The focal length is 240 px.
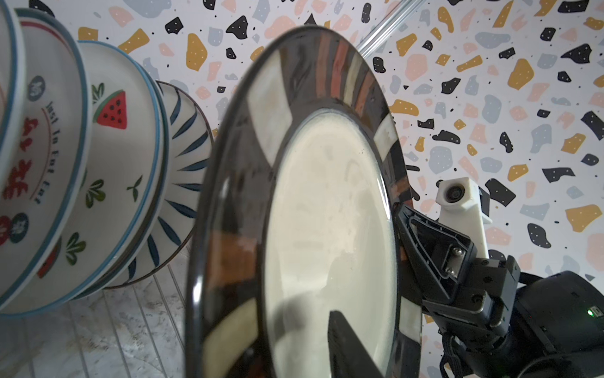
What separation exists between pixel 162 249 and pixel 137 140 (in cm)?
9.4

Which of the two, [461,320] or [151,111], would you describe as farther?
[461,320]

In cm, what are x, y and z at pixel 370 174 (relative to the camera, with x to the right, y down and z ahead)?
(4.8, -0.9, 17.3)

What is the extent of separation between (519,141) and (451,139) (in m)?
0.123

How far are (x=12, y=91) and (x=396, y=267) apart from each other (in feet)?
0.817

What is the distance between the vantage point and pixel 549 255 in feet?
1.658

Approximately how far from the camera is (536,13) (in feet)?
1.846

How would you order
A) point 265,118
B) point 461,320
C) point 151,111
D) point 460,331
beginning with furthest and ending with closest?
point 460,331 > point 461,320 > point 151,111 > point 265,118

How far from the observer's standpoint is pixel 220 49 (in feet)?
1.486

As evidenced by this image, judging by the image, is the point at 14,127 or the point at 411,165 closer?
the point at 14,127

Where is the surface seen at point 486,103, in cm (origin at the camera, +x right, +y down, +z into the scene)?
(42.0, -18.1, 57.9)

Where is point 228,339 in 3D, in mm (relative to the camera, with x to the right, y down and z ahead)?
(-20, 37, 61)

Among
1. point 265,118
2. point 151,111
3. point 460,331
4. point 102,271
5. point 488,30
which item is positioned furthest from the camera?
point 488,30

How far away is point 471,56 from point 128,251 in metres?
0.759

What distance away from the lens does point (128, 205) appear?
16.2 centimetres

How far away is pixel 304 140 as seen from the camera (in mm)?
107

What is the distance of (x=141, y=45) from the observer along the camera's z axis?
372 millimetres

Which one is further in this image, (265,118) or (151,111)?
(151,111)

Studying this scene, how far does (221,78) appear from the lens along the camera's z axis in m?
0.500

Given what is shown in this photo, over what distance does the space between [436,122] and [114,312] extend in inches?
27.75

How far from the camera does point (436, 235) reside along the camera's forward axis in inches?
8.83

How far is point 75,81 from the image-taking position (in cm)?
12.9

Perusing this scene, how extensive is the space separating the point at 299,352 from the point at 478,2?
802 millimetres
